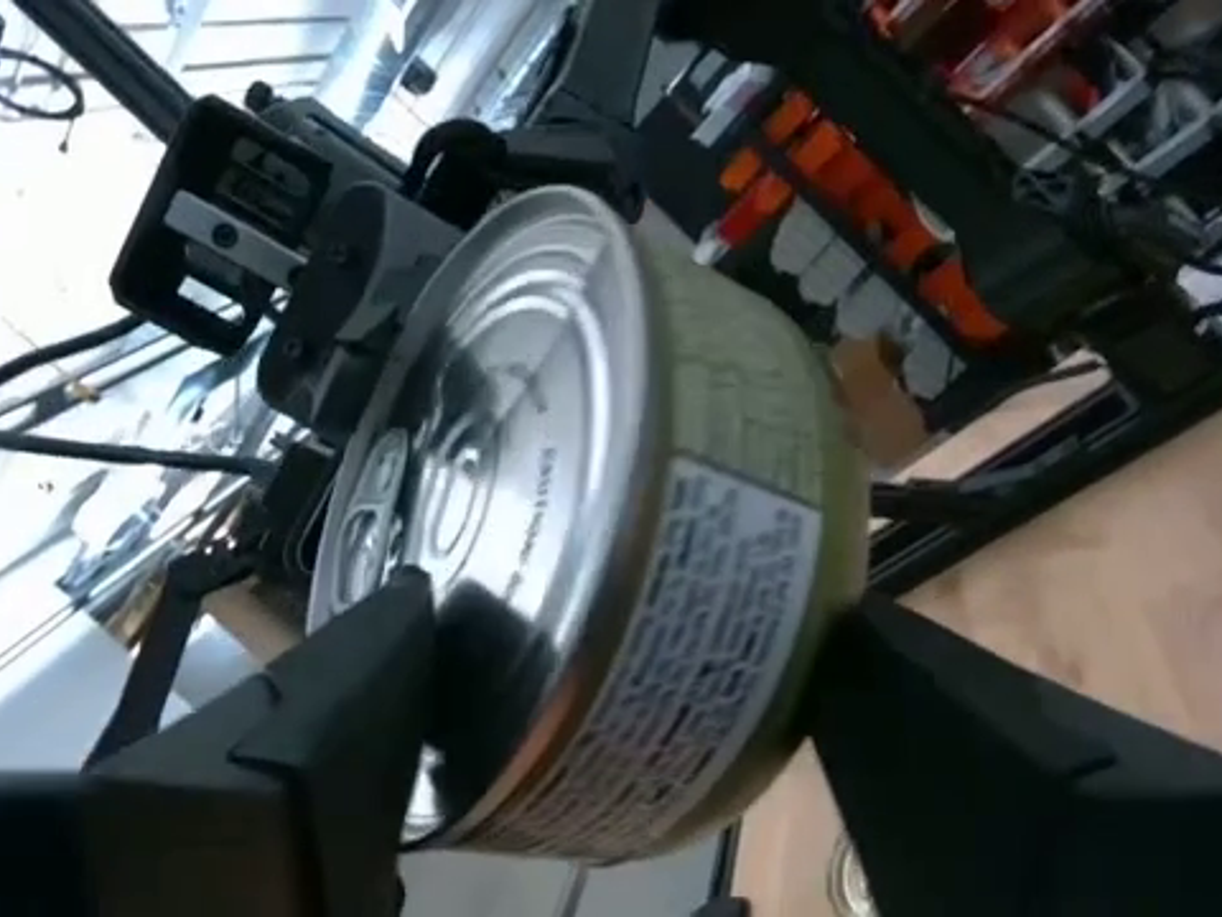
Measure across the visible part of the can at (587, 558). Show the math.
Real size ≈ 7.2 cm
Opposite edges: (470, 846), (706, 269)
Size in the image = sqrt((706 - 470)^2 + (846 - 269)^2) = 623 px
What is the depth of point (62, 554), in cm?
419.3
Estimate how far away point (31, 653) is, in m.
4.097
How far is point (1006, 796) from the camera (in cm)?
6.3
